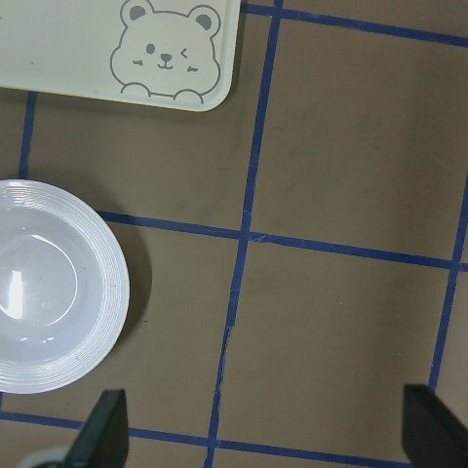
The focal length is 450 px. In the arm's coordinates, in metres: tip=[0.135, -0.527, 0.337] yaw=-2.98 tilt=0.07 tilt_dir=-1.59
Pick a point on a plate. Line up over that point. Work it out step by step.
Plate: at (19, 286)
Spot straight below the gripper: (236, 279)
Error right in the picture ≈ -0.238 m
Error up in the picture ≈ -0.003 m
Picture right, in the arm's axes = (cos(yaw), sin(yaw)) = (cos(-2.98), sin(-2.98)) = (-0.987, -0.161)
Picture up, in the arm's axes = (-sin(yaw), cos(yaw)) = (0.161, -0.987)
Move = error right × picture right + error up × picture up = -0.238 × (-0.987, -0.161) + (-0.003) × (0.161, -0.987) = (0.234, 0.041) m
Target = tip + move = (0.135, -0.527) + (0.234, 0.041) = (0.369, -0.486) m
Distance to move = √(0.234² + 0.041²) = 0.238 m
Lined up before moving (within 0.02 m)? 0.238 ≥ 0.02, so no
